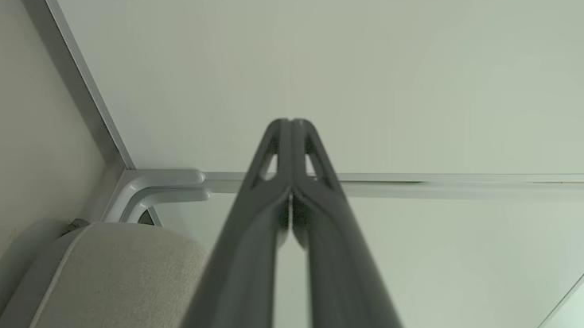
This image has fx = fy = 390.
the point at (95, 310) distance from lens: 54.9 cm
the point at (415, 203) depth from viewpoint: 89.0 cm
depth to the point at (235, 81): 68.1 cm
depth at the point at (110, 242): 62.4 cm
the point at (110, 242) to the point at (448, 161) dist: 64.2 cm
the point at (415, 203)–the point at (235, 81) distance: 48.9 cm
